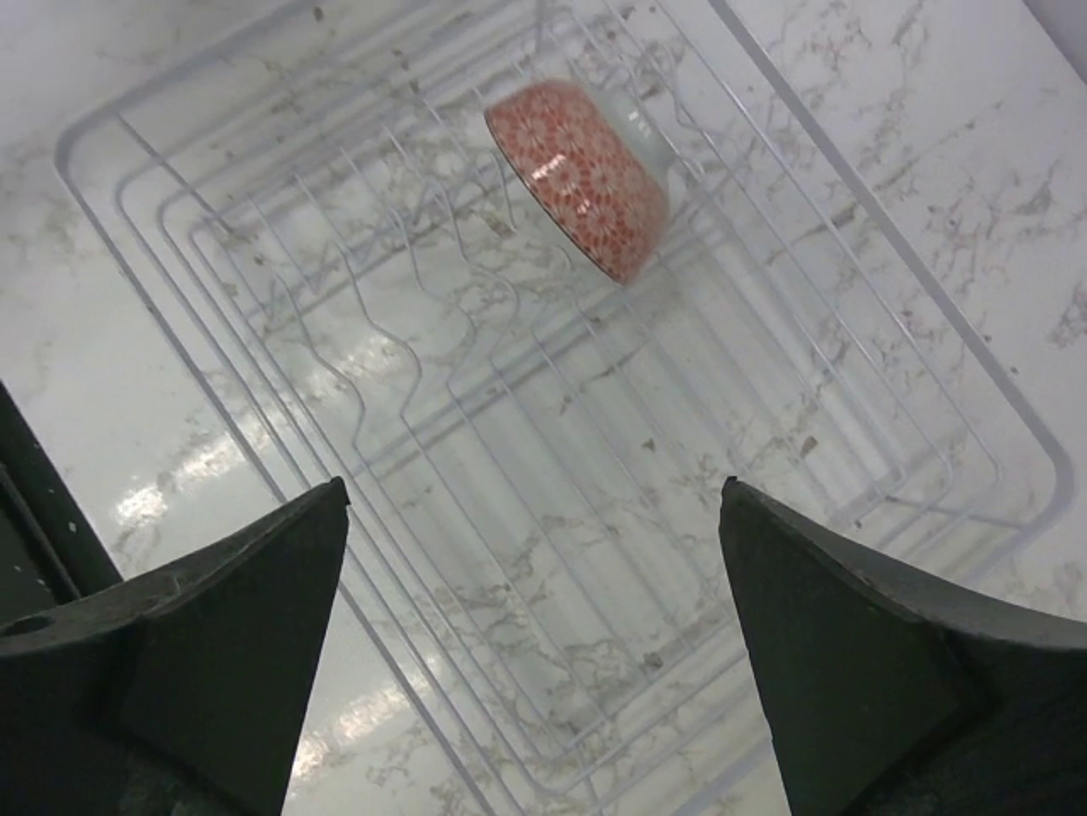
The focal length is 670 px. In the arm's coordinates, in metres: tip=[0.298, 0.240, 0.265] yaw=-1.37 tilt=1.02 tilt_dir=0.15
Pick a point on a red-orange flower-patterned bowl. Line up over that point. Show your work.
Red-orange flower-patterned bowl: pixel (583, 148)
Where the gripper would land: (502, 509)
Offset right in the picture ≈ 0.033 m
Offset up in the picture ≈ 0.157 m
Picture right, in the arm's axes = (cos(yaw), sin(yaw)) = (cos(-1.37), sin(-1.37)) = (0.199, -0.980)
Picture up, in the arm's axes = (-sin(yaw), cos(yaw)) = (0.980, 0.199)
Move = offset right · picture right + offset up · picture up = 0.033 · (0.199, -0.980) + 0.157 · (0.980, 0.199) = (0.160, -0.001) m
New position = tip + move = (0.298, 0.240) + (0.160, -0.001) = (0.458, 0.239) m
Distance to move = √(0.160² + (-0.001)²) = 0.160 m
Lined up before the move (within 0.02 m)? 0.160 ≥ 0.02, so no
